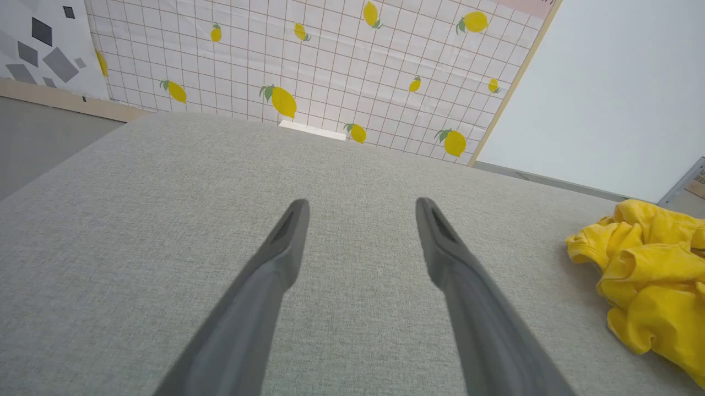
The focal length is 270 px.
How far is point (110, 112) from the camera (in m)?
0.906
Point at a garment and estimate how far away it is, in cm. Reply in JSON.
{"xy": [649, 275], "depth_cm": 18.9}
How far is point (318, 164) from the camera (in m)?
0.319
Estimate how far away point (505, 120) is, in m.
1.095
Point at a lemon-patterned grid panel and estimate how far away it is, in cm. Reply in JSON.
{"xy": [330, 55], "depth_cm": 78.4}
